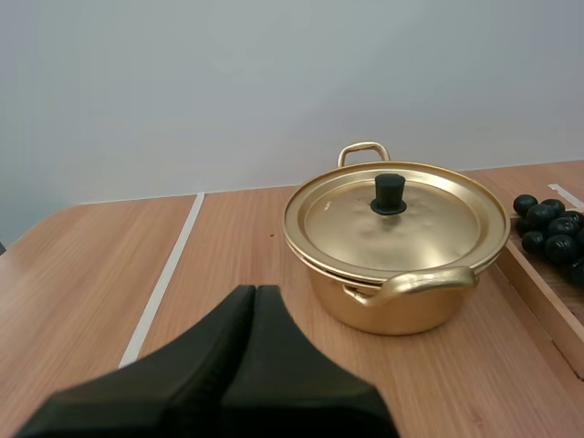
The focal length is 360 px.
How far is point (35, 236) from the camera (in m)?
0.445
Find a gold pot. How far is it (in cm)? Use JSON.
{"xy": [394, 237], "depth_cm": 25.1}
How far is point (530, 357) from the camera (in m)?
0.242
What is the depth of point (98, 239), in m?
0.425
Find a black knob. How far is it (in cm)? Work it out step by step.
Position in the image: (390, 184)
Edges: (388, 173), (388, 214)
Apparent size = 214 - 173 = 41 px
True size ~ 3.1 cm
Depth = focal length * true size / apparent size = 360 * 3.1 / 41 = 27.2 cm
